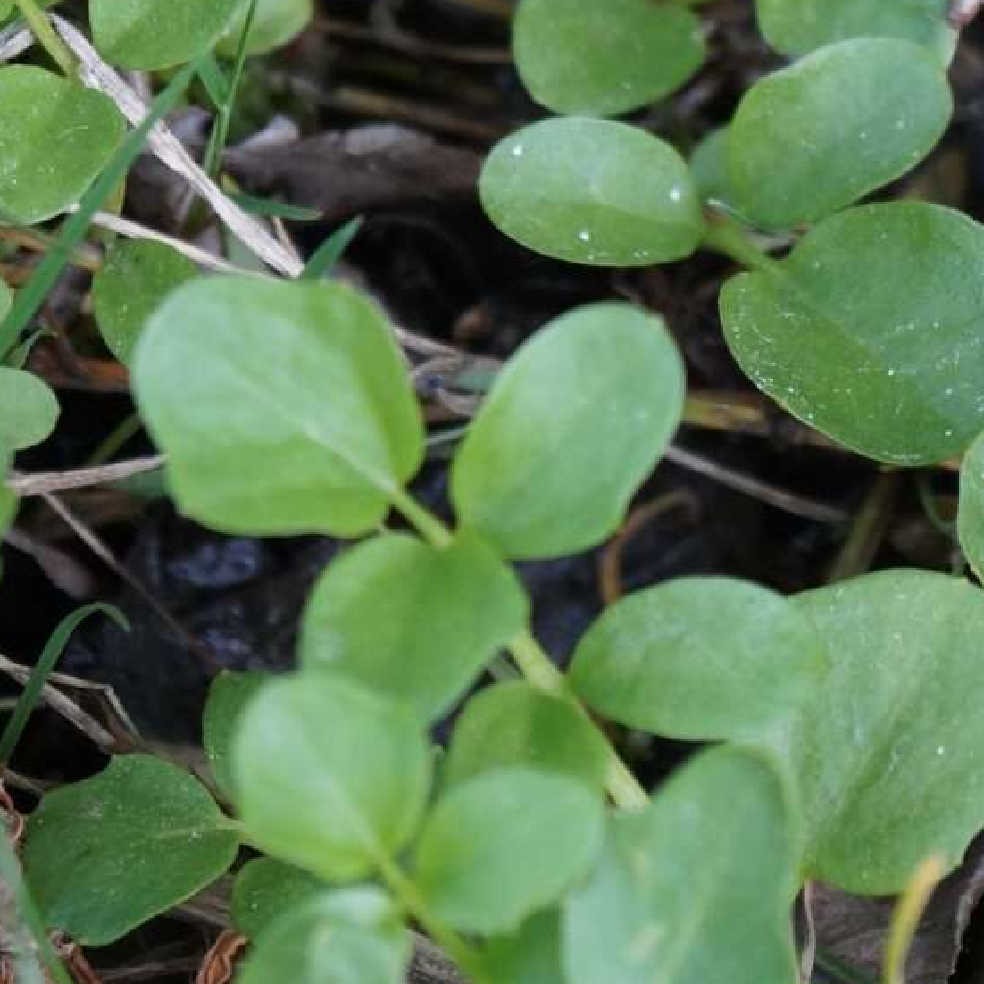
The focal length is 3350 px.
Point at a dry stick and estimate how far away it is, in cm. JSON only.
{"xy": [183, 159], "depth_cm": 25.7}
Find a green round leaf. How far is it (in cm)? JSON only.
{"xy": [683, 920], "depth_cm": 20.5}
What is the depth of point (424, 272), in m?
0.309
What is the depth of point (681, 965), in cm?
20.5
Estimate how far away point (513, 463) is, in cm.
22.2
